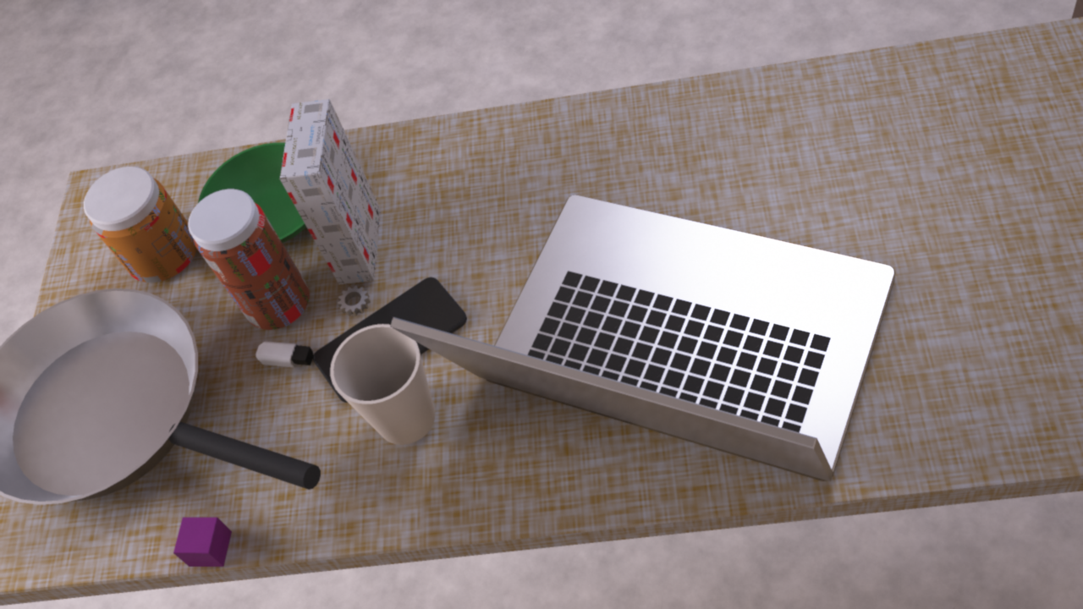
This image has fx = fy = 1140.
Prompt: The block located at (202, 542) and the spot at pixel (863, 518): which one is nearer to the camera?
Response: the block located at (202, 542)

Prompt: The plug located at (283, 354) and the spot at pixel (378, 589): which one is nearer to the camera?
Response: the plug located at (283, 354)

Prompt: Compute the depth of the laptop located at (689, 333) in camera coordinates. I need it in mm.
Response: around 1070 millimeters

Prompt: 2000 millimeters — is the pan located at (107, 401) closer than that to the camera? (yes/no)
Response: yes

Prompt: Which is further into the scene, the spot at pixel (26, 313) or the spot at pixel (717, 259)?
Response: the spot at pixel (26, 313)

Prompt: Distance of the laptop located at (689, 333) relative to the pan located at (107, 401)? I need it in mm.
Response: around 586 millimeters

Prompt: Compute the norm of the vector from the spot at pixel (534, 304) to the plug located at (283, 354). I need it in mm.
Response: around 253 millimeters

